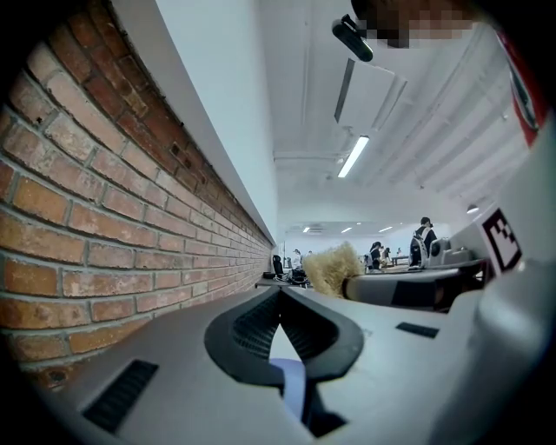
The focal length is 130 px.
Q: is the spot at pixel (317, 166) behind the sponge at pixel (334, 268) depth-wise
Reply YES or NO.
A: YES
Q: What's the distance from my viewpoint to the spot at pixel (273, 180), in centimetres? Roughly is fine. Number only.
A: 219
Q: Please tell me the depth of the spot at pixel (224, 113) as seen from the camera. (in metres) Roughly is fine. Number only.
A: 0.37
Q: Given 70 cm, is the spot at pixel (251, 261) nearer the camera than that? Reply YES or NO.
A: NO
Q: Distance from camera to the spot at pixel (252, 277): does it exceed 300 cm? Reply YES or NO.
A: NO
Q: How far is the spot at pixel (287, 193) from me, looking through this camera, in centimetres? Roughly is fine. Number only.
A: 361
